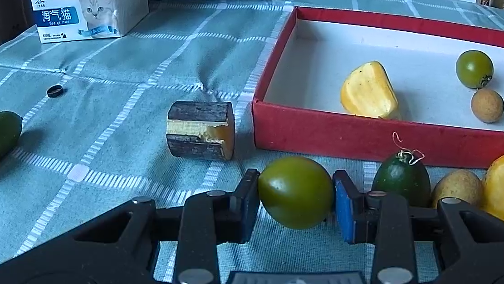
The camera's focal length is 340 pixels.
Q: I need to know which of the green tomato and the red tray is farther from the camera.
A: red tray
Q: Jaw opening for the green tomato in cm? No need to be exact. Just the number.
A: 3
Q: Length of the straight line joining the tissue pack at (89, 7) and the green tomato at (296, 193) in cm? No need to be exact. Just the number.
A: 33
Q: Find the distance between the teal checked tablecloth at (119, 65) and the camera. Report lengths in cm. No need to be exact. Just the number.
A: 29
